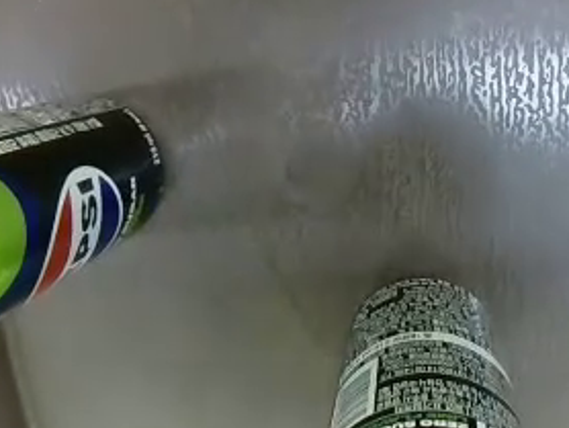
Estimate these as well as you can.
1. How far from the soda can located at [416, 392] is the point located at [533, 150], in millimetres? Leave out the unit.
111
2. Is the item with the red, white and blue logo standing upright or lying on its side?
Lying on its side
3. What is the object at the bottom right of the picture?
It is a dark drink can with its side covered in small pale print.
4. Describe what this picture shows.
Two dark drink cans, one with a Pepsi logo and a lime-green patch, lie apart on a greyish, shiny surface, both partly cut off by the picture's edges.
5. What's the depth to the point located at [533, 150], in millimetres? Leave out the unit.
236
6. Please determine whether the spot at pixel [479, 248] is closer to the camera than the soda can located at [416, 392]. (Y/N)
N.
